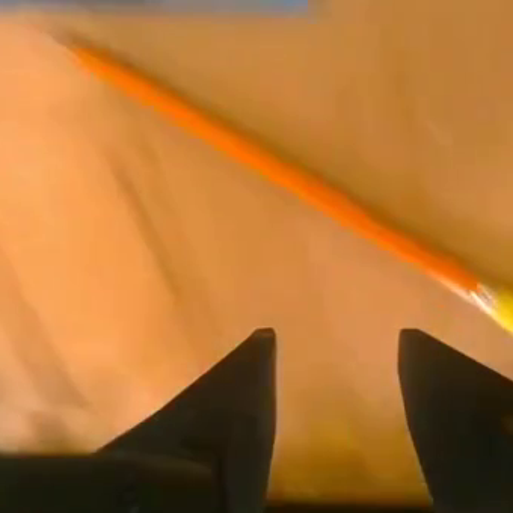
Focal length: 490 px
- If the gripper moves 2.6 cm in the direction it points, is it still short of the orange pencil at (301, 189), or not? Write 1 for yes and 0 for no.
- 1
